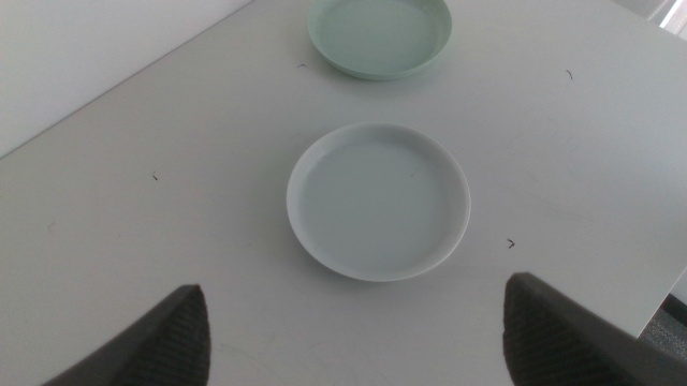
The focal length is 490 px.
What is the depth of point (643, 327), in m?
0.45
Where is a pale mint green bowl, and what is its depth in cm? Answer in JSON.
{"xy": [380, 34], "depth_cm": 68.3}
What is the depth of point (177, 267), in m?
0.49
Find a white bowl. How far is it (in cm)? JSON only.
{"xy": [378, 201], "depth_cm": 53.1}
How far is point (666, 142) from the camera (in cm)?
55.2
